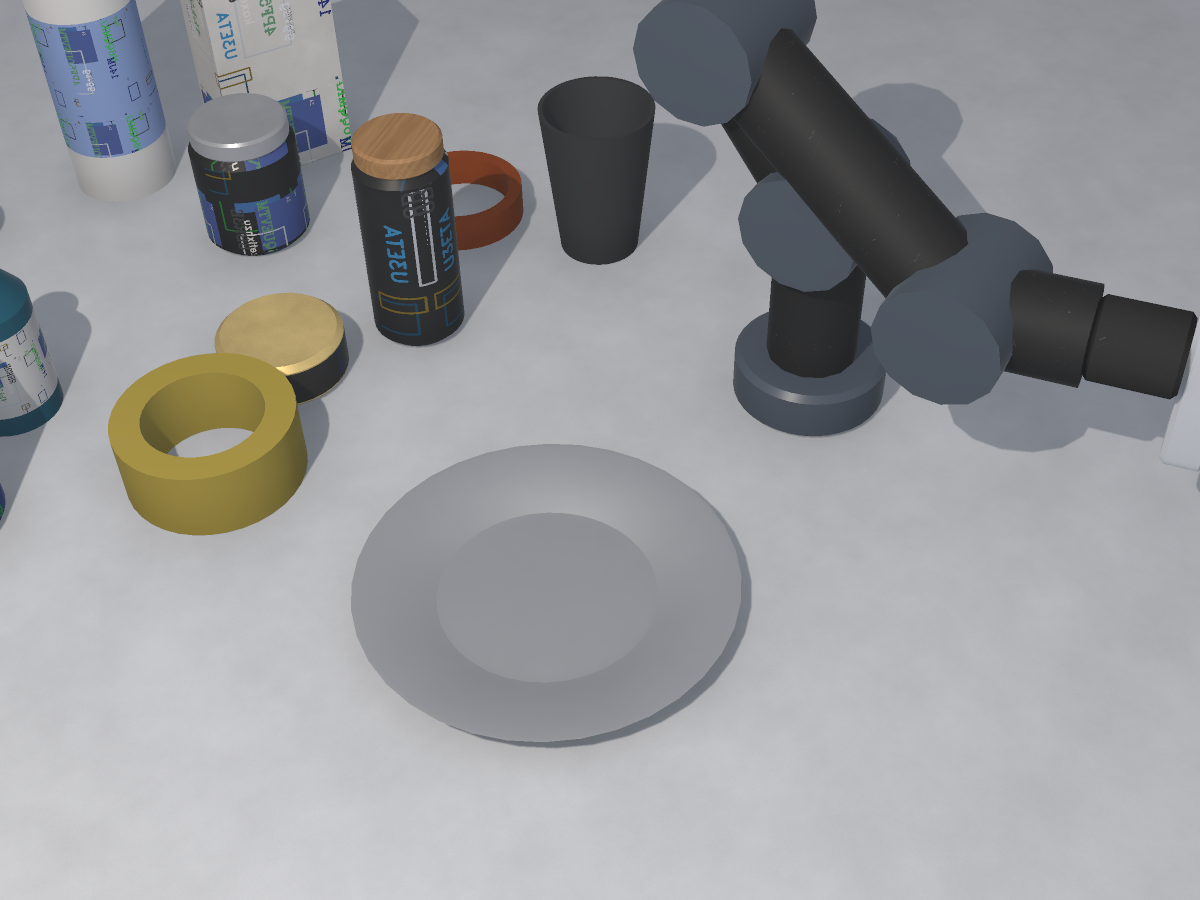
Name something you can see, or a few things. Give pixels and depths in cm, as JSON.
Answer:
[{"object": "can", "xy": [290, 340], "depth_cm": 101.8}]

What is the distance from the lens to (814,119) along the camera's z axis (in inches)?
33.48

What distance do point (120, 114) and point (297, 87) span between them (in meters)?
0.131

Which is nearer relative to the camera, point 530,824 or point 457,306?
point 530,824

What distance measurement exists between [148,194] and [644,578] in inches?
21.54

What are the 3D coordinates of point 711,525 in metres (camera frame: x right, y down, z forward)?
(0.066, 0.045, 0.920)

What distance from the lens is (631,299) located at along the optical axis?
1.097 metres

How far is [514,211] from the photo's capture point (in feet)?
3.771

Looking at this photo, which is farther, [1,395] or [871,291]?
[871,291]

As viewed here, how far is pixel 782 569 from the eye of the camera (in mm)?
915

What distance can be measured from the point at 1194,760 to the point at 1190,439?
17.2 cm

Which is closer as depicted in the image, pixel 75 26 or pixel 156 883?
pixel 156 883

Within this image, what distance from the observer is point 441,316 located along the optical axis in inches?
41.25

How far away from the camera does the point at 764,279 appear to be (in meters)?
1.111

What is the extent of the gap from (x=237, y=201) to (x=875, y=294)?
0.456 m

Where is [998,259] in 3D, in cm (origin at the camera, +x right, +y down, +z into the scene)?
(21.5, -10.3, 84.0)

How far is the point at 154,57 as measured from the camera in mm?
1347

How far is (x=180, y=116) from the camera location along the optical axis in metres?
1.279
